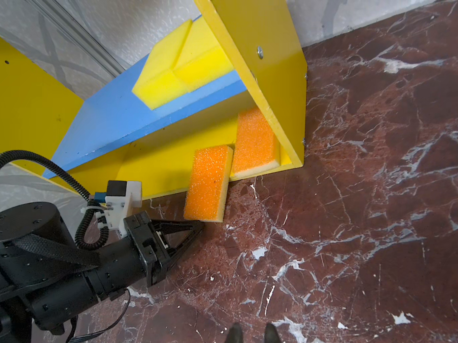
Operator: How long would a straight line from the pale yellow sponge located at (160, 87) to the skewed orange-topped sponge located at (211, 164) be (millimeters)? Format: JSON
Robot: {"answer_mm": 136}
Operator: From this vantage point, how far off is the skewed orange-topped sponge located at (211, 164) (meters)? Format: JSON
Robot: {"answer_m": 0.369}
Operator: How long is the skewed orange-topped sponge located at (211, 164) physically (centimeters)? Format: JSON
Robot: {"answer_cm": 11.7}
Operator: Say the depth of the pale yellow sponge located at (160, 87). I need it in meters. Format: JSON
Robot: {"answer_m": 0.255}
